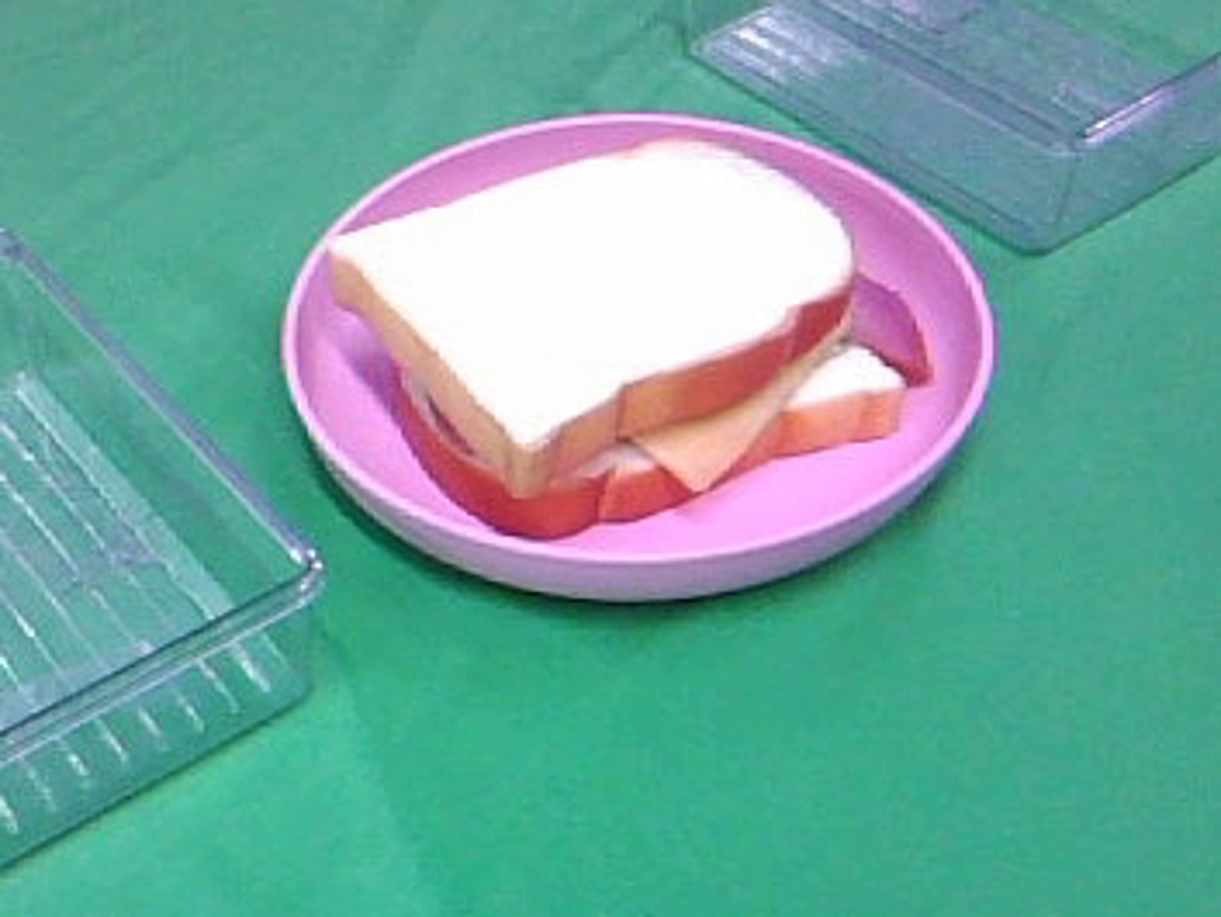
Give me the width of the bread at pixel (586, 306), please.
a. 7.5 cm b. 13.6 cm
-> b.
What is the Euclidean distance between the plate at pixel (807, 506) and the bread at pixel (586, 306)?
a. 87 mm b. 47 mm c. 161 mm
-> a.
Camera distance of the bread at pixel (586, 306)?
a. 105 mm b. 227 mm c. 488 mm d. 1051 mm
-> c.
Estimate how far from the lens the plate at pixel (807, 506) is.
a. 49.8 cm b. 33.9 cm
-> a.
